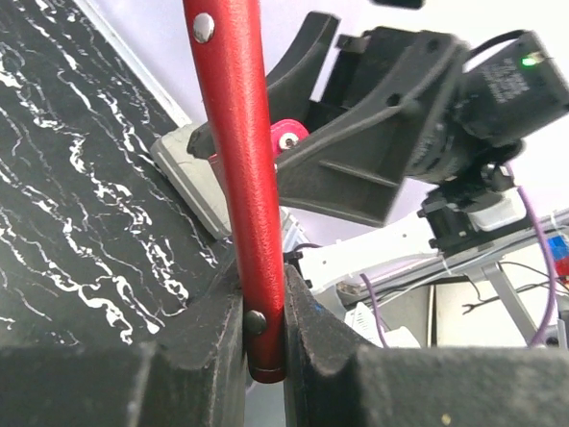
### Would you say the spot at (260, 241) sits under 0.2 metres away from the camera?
yes

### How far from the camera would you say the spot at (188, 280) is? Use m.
approx. 0.649 metres

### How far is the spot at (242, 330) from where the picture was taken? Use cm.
approx. 11.5 centimetres

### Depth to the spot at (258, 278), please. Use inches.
approx. 4.2 inches

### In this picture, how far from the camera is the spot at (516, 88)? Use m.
approx. 0.256 metres

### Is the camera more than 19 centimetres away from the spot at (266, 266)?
no

